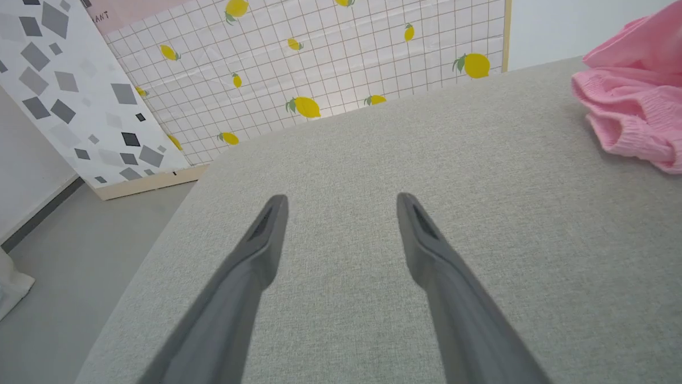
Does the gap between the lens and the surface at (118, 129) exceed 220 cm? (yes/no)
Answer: no
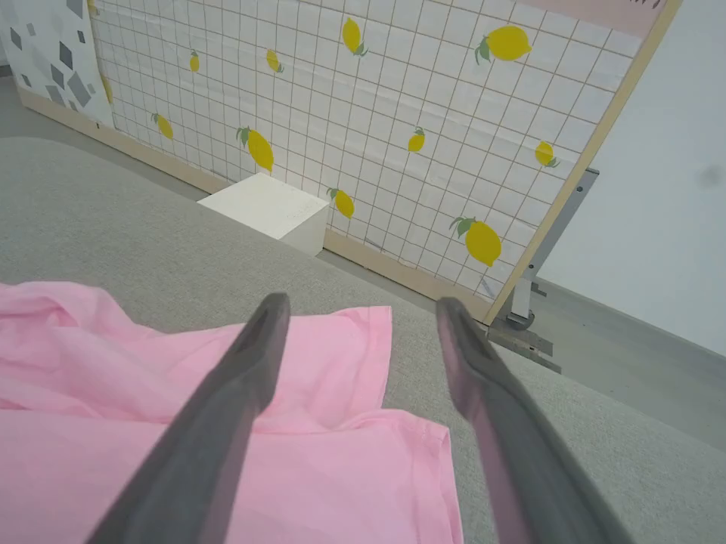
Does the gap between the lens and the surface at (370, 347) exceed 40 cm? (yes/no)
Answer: no
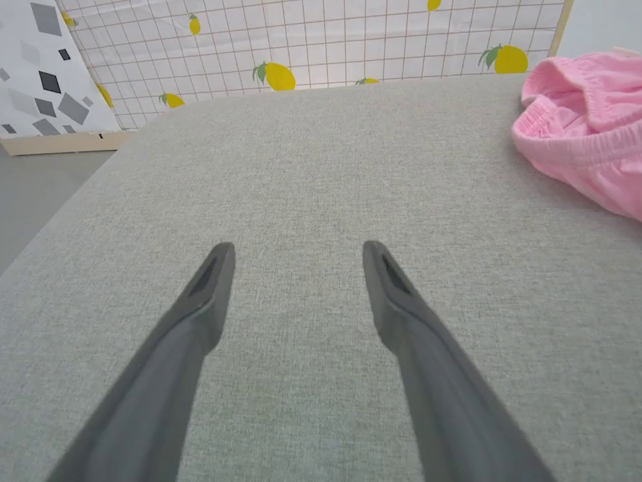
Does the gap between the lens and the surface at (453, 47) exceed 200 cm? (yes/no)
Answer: no
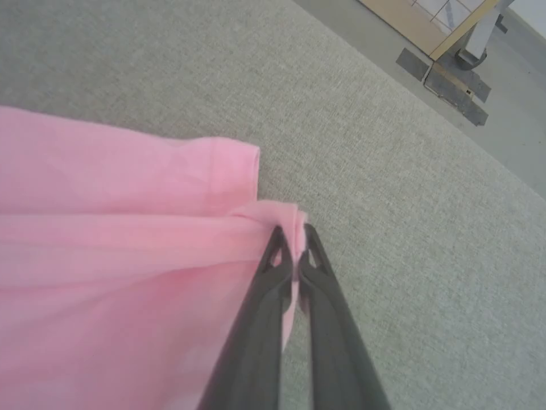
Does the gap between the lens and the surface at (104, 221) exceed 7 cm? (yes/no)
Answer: yes
